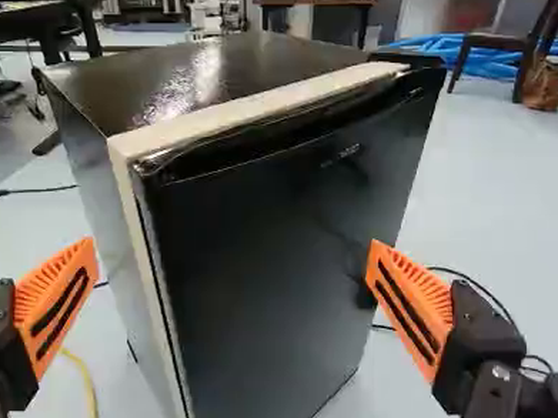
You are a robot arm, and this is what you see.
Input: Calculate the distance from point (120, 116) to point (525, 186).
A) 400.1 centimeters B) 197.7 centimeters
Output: B)
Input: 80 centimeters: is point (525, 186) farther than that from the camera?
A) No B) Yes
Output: B)
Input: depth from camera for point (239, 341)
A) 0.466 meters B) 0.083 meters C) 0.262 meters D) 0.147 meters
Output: A)
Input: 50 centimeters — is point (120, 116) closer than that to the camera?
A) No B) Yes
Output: B)
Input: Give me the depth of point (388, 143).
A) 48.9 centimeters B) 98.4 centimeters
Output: A)
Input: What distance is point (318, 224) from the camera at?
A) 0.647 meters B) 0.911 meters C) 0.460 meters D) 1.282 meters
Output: C)
